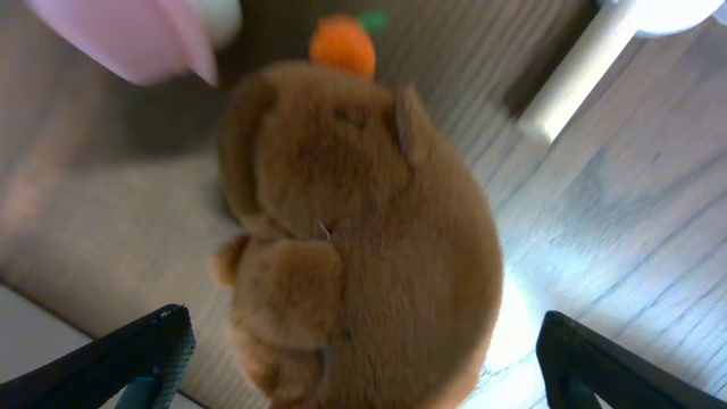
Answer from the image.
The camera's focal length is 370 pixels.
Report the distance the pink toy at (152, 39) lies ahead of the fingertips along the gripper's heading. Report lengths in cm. 4.4 cm forward.
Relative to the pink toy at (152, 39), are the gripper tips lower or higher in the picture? In the picture, the gripper tips appear lower than the pink toy at (152, 39).
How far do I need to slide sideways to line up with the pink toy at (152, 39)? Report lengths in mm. 60 mm to the left, approximately.
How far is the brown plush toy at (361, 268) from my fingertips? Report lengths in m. I estimate 0.020 m.
